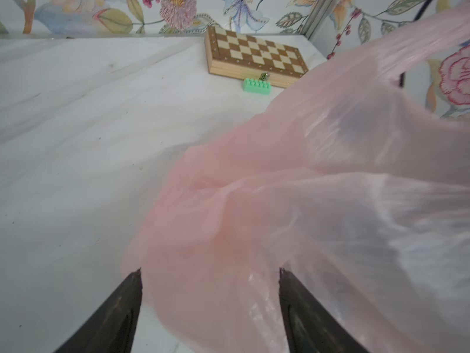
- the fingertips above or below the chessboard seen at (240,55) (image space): below
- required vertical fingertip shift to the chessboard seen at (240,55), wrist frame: 10.4 centimeters up
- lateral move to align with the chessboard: 6.1 centimeters right
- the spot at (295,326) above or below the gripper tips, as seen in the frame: below
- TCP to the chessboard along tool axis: 40.9 centimeters
